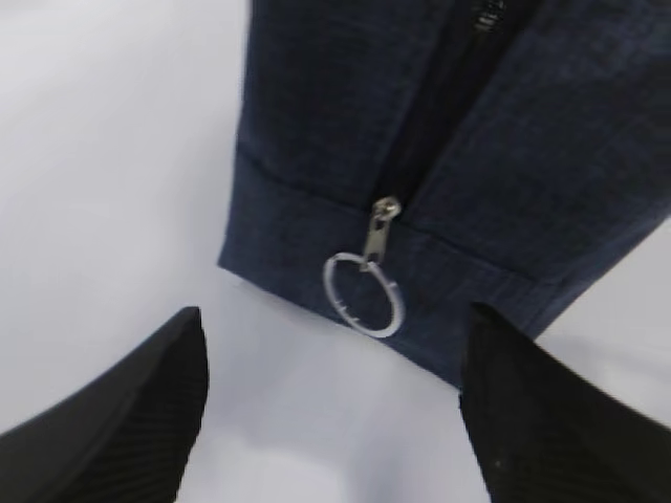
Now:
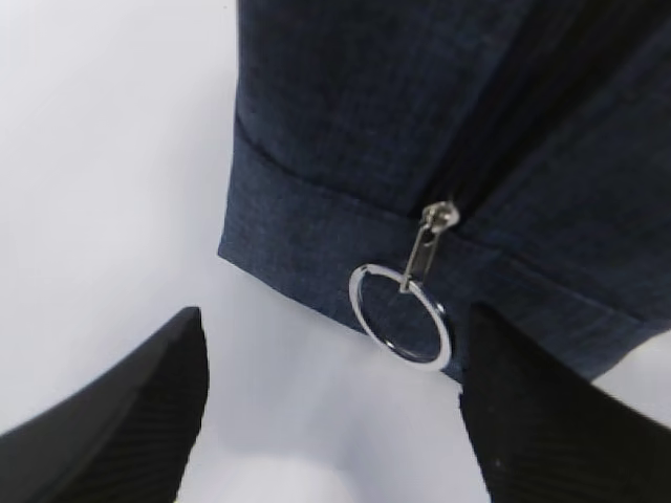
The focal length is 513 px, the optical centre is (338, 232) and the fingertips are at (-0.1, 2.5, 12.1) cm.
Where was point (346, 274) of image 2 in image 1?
[321, 264]
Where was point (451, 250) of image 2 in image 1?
[396, 236]
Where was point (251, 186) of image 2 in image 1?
[250, 195]
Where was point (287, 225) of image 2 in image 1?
[276, 226]
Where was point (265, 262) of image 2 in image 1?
[258, 262]
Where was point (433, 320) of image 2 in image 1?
[385, 291]
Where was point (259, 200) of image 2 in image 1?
[256, 207]
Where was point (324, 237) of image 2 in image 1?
[304, 233]
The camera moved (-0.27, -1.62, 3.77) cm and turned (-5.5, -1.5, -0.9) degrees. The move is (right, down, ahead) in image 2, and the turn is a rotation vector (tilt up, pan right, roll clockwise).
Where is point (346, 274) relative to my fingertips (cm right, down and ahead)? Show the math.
Same point in image 1: (321, 264)
Lens distortion: small
With the camera's turn undone = (321, 264) rotated by (5.5, 1.5, 0.9) degrees = (334, 215)
Shift in y = 215 − 274 = -59 px
Pixels from centre = 215 − 232 = -17 px
Depth = (focal length × move down − pixels from centre × move ahead) / shift = (513 × (-1.62) − (-17) × 3.77) / (-59) = (-831.06 − (-64.09)) / (-59) = -766.97 / (-59) = 13.0 cm
Right of the camera = (x − centre x) × depth / focal length = (346 − 338) × 13.0 / 513 = 0.2 cm
Down from the camera = (y − centre y) × depth / focal length = (274 − 232) × 13.0 / 513 = 1.1 cm
From the fingertips = (right, down, depth) − fingertips = (0.2, 1.1, 13.0) − (-0.1, 2.5, 12.1) = (0.3, -1.4, 0.9) cm
If I closed now, would that point be between the fingertips? maybe
